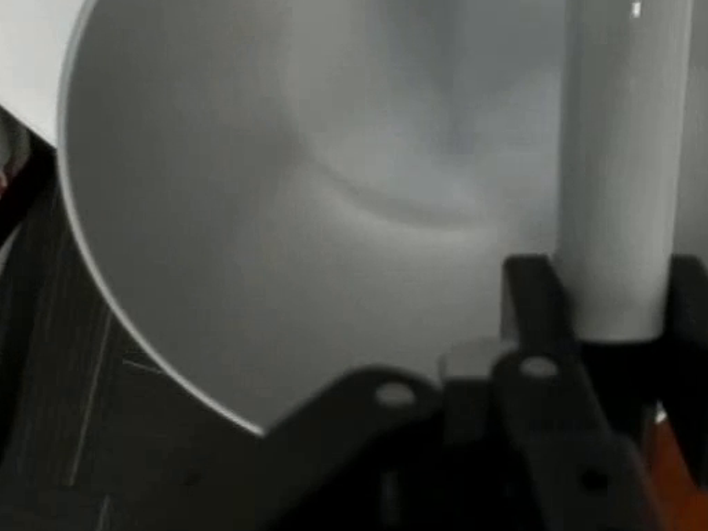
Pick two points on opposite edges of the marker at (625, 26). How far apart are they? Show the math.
Real span ~ 1.8 cm
Edge pixels: (567, 24), (688, 30)
Span in pixels = sqrt((688 - 567)**2 + (30 - 24)**2) = 121 px
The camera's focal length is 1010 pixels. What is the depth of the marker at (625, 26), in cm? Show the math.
Depth = focal length * real span / span in pixels = 1010 * 1.8 / 121 = 15.0 cm
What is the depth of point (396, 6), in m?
0.277
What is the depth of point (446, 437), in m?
0.121
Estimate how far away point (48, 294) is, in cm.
128.8
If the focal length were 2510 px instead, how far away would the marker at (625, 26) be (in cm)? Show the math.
Depth = focal length * real span / span in pixels = 2510 * 1.8 / 121 = 37.3 cm
